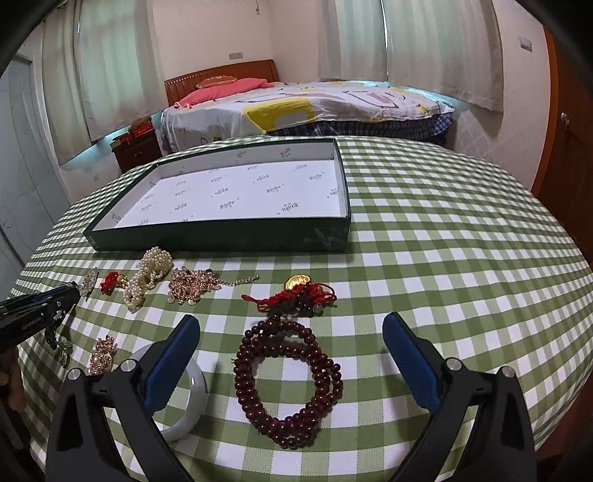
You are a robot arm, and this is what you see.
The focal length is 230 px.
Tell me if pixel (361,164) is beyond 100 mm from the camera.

Yes

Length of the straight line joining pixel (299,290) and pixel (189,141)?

About 125.1 cm

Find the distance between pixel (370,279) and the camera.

About 16.1 cm

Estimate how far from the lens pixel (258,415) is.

About 9.4 cm

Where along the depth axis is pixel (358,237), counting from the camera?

About 19.7 cm

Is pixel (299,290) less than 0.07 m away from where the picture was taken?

No

